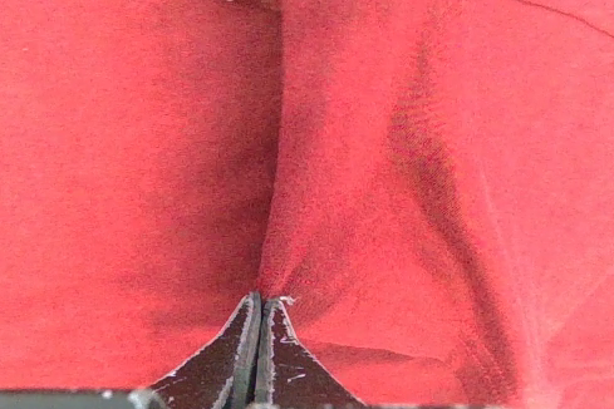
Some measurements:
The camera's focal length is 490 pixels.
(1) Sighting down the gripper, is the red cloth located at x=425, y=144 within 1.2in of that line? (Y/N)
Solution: N
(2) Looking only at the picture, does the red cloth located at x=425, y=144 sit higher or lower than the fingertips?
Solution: The red cloth located at x=425, y=144 is higher in the picture.
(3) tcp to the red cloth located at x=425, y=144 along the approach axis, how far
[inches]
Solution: Close to 2.4in.
